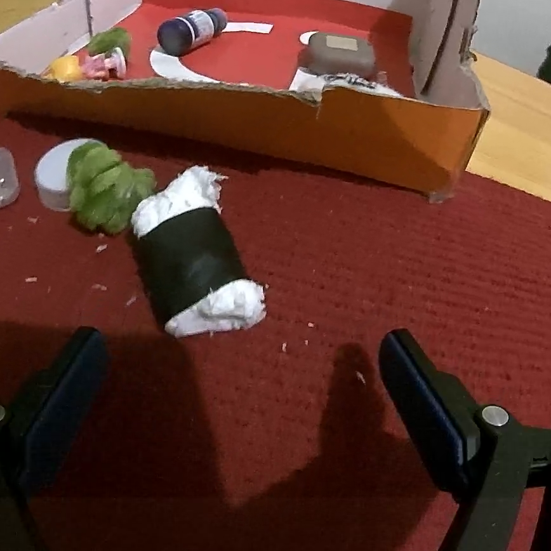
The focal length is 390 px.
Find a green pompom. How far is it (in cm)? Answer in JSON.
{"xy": [105, 191], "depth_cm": 14.2}
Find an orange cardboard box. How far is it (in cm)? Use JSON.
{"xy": [244, 127], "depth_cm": 16.4}
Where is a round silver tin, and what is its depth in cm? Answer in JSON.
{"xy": [53, 177], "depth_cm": 16.0}
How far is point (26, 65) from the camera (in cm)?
22.4
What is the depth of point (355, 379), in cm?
11.9
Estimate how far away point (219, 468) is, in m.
0.099
